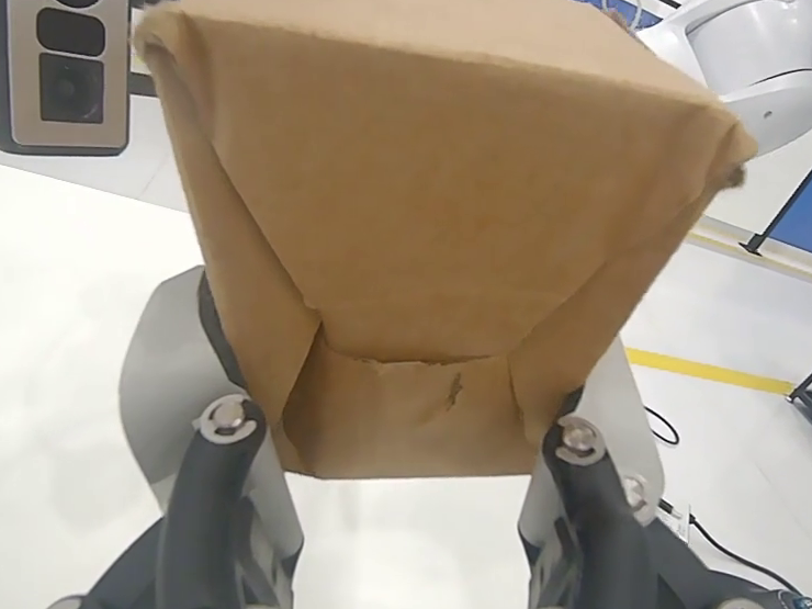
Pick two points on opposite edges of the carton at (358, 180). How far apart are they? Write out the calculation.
True size ≈ 8.7 cm
Edge pixels: (138, 25), (602, 351)
Size in the image = √((602 - 138)² + (351 - 25)²) = 567 px
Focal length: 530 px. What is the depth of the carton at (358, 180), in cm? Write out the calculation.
Depth = focal length × true size / size in the image = 530 × 8.7 / 567 = 8.1 cm
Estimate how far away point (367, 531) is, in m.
0.32
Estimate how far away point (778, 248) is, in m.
3.75
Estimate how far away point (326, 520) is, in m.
0.32
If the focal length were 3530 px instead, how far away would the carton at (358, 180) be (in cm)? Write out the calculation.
Depth = focal length × true size / size in the image = 3530 × 8.7 / 567 = 54.2 cm
